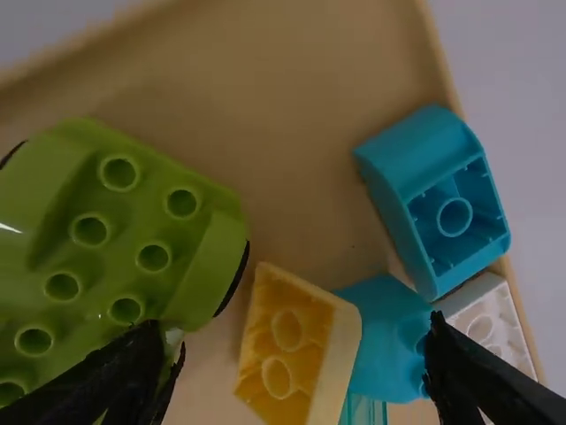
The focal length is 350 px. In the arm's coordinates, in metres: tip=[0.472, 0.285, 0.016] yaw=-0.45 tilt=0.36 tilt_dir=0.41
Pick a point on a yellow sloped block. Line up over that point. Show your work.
Yellow sloped block: pixel (296, 340)
Where the gripper would land: (282, 319)
Error right in the image ≈ 0.004 m
Error up in the image ≈ -0.006 m
Image right, in the arm's axes = (cos(yaw), sin(yaw)) = (cos(-0.45), sin(-0.45)) = (0.900, -0.435)
Image up, in the arm's axes = (-sin(yaw), cos(yaw)) = (0.435, 0.900)
Move = error right * image right + error up * image up = 0.004 * (0.900, -0.435) + (-0.006) * (0.435, 0.900) = (0.001, -0.007) m
Goal = tip + move = (0.472, 0.285) + (0.001, -0.007) = (0.473, 0.278) m
Distance to move = sqrt(0.001^2 + (-0.007)^2) = 0.007 m
Lined up to begin with (within 0.02 m)? 0.007 < 0.02, so yes
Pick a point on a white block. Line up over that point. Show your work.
White block: pixel (491, 323)
Where the gripper would land: (282, 319)
Error right in the image ≈ 0.089 m
Error up in the image ≈ -0.018 m
Image right, in the arm's axes = (cos(yaw), sin(yaw)) = (cos(-0.45), sin(-0.45)) = (0.900, -0.435)
Image up, in the arm's axes = (-sin(yaw), cos(yaw)) = (0.435, 0.900)
Move = error right * image right + error up * image up = 0.089 * (0.900, -0.435) + (-0.018) * (0.435, 0.900) = (0.072, -0.055) m
Goal = tip + move = (0.472, 0.285) + (0.072, -0.055) = (0.544, 0.230) m
Distance to move = sqrt(0.072^2 + (-0.055)^2) = 0.091 m
Lined up to begin with (within 0.02 m)? 0.091 >= 0.02, so no
